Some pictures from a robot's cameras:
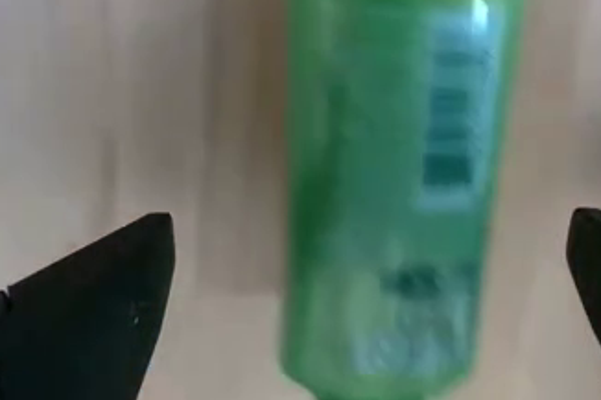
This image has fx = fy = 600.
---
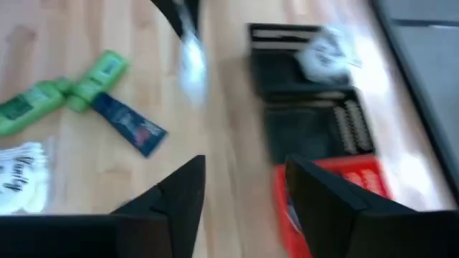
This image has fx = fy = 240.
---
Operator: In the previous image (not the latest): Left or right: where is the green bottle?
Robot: right
